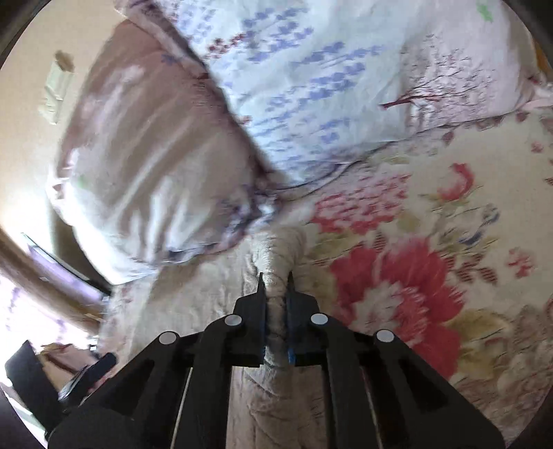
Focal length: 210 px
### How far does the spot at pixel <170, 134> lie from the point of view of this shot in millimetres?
About 198 millimetres.

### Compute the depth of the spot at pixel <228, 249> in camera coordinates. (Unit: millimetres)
It's roughly 253 millimetres from the lens.

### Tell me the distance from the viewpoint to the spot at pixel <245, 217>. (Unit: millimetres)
Depth: 247 millimetres.

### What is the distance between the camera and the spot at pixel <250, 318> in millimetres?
Looks like 83 millimetres.

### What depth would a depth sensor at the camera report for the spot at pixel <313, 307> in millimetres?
The spot at pixel <313, 307> sits about 89 millimetres away.

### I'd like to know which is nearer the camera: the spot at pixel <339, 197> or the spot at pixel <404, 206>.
The spot at pixel <404, 206> is nearer.

